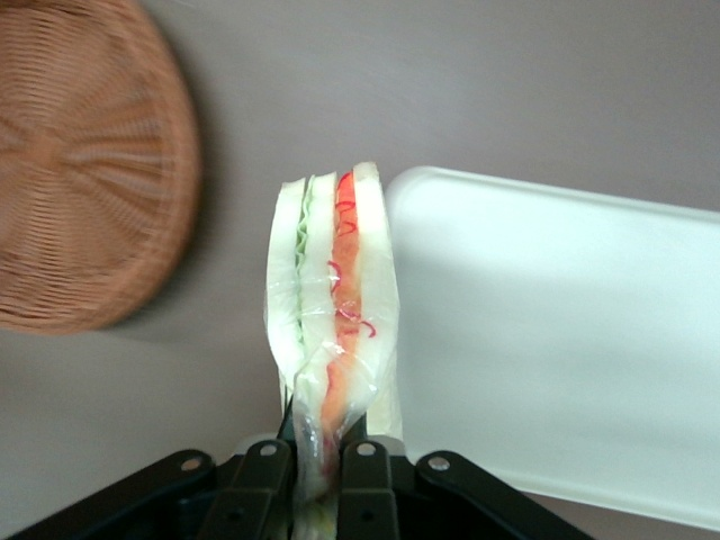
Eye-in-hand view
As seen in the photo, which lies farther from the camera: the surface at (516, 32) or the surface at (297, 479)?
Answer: The surface at (516, 32), I'd say.
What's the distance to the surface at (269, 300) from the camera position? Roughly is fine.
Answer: Roughly 16 centimeters.
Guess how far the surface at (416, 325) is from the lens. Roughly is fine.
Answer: It's roughly 38 centimeters from the lens.
